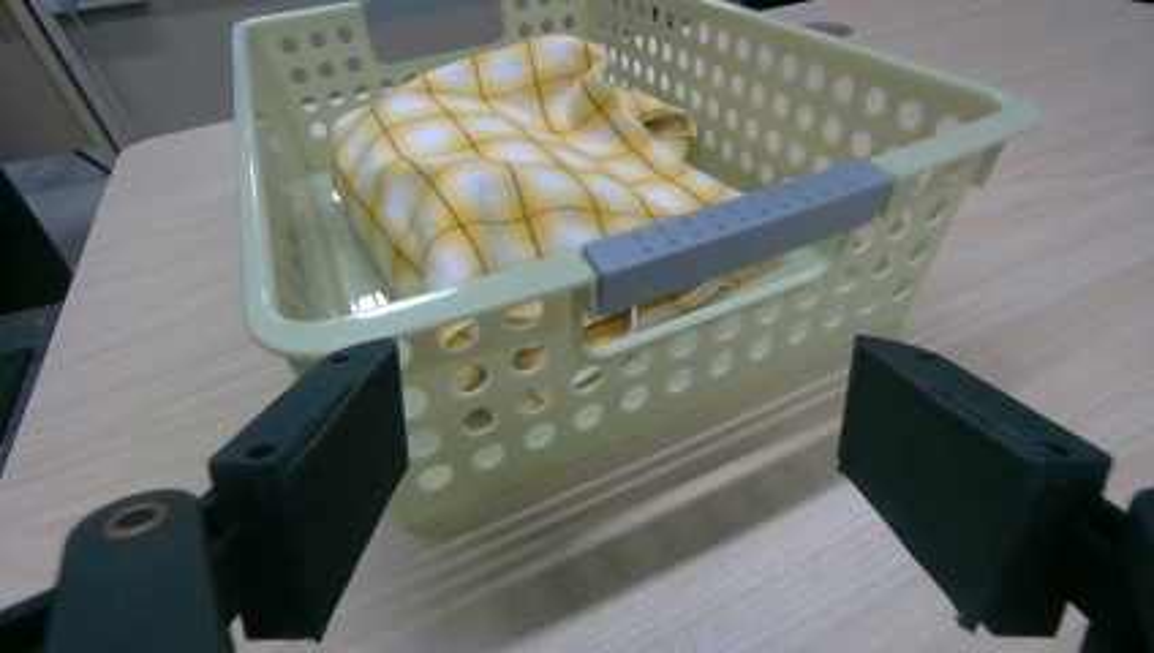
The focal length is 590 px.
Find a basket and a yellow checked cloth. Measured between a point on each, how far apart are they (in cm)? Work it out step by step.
Basket: pixel (812, 107), depth ≈ 23.3 cm
Yellow checked cloth: pixel (510, 159), depth ≈ 24.2 cm
Offset across the image ≈ 12.2 cm
Depth offset = 24.2 − 23.3 = 0.9 cm
Total distance = √(offset across the image² + depth offset²) = √(12.2² + 0.9²) = 12.2 cm
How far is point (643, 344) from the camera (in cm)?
15.3
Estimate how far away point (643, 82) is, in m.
0.339
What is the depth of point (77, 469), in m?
0.193
